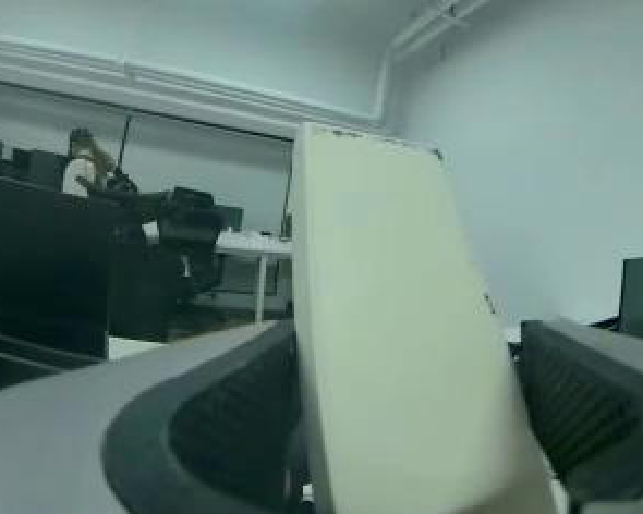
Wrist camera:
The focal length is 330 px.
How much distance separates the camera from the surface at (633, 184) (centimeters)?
The depth is 106.9 centimeters.
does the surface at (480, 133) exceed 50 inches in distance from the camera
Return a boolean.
true
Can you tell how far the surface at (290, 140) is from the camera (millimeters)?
3574 millimeters.
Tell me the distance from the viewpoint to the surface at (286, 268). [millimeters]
Its depth is about 3836 millimeters.
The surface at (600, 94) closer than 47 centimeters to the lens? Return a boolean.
false
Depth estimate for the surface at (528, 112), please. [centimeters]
Estimated at 164.3 centimeters.
